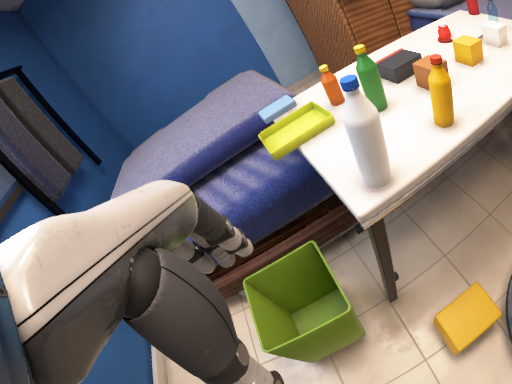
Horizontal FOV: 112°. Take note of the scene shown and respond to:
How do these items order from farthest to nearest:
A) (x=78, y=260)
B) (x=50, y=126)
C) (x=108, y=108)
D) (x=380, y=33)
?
(x=108, y=108) > (x=380, y=33) > (x=50, y=126) > (x=78, y=260)

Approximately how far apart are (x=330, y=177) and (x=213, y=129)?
850 millimetres

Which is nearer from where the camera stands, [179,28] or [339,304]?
[339,304]

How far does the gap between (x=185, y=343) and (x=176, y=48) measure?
270.1 cm

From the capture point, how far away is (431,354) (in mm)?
711

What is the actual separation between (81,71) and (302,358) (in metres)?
2.943

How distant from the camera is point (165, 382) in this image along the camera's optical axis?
1.155m

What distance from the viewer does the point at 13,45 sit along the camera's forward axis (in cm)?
130.3

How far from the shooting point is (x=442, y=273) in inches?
35.23

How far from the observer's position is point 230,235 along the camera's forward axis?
22.1cm

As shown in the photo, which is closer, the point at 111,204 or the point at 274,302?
the point at 111,204

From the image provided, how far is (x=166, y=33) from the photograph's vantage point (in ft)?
6.945

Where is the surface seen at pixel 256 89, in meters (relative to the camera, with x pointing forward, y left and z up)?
(1.401, -0.003, 0.577)

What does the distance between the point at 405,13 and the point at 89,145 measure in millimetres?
2742

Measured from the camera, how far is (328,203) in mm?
1218

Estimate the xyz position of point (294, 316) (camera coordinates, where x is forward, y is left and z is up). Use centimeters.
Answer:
(113.0, -18.1, -58.5)

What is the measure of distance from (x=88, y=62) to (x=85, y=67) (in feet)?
0.200

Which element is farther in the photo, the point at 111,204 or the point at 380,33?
the point at 380,33

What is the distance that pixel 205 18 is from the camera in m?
2.129

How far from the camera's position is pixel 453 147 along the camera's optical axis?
0.470 m

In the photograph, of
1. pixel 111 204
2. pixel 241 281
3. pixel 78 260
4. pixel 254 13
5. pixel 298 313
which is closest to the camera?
pixel 78 260

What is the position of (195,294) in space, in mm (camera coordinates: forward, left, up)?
(99, 24, -41)

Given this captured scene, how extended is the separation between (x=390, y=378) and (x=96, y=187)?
2.178 m
